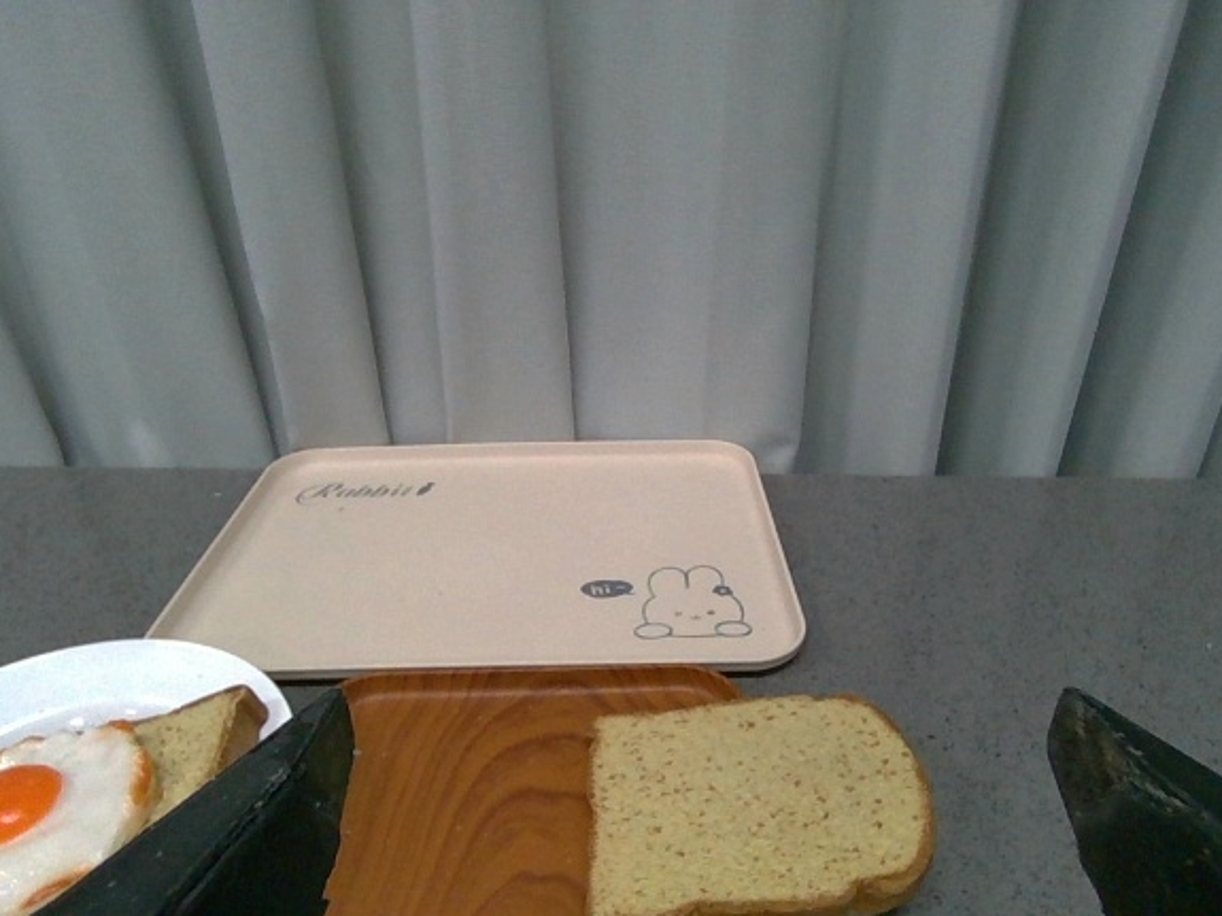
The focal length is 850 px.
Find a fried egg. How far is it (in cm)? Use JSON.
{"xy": [22, 810], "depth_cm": 32.6}
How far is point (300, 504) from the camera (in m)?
0.620
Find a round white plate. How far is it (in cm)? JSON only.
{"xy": [62, 685], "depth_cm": 42.9}
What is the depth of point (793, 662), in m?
0.472
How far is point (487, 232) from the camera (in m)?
0.569
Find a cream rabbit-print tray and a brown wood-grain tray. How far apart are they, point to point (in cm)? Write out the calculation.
Cream rabbit-print tray: pixel (487, 540), depth ≈ 57.6 cm
Brown wood-grain tray: pixel (466, 851), depth ≈ 36.5 cm
Offset in the image plane ≈ 13.1 cm
Depth offset = 57.6 - 36.5 = 21.1 cm
Total distance = √(offset in the image plane² + depth offset²) = √(13.1² + 21.1²) = 24.8 cm
